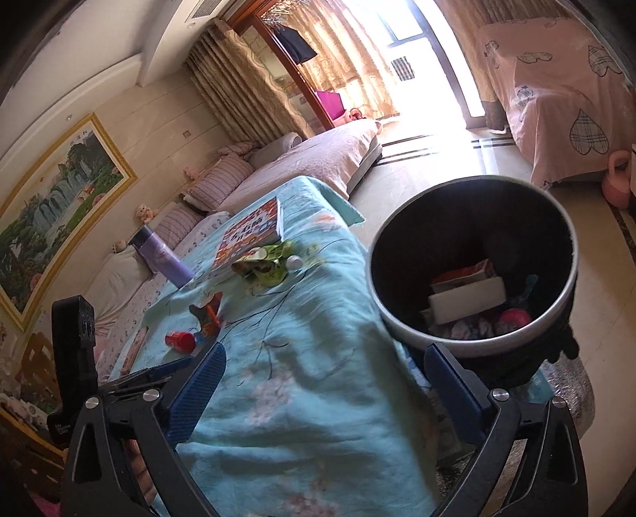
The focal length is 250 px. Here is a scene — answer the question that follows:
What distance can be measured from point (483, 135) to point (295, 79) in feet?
5.925

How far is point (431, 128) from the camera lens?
191.2 cm

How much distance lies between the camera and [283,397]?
19.6 centimetres

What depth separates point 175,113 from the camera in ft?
6.672

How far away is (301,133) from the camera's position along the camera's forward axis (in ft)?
7.228

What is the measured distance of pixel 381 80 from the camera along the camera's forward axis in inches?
98.08

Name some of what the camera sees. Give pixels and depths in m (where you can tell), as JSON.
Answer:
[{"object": "sofa", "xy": [314, 163], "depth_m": 1.311}, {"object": "red box", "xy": [461, 274], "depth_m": 0.272}, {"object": "white sponge", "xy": [468, 298], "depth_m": 0.207}, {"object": "black trash bin", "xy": [556, 278]}]

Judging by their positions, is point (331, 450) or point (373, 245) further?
point (373, 245)

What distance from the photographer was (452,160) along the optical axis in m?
1.328

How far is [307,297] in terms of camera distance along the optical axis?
0.271 m

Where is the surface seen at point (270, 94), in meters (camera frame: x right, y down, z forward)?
(-0.525, -1.789, 1.929)

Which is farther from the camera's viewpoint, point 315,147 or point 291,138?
point 291,138

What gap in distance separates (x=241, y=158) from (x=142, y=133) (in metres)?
1.250

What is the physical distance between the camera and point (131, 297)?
5.593 feet

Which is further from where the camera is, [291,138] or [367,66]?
[367,66]

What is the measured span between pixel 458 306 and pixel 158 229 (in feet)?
7.857

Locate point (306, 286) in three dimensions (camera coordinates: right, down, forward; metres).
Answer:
(-0.019, 0.016, 0.287)

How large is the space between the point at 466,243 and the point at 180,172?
9.394 feet
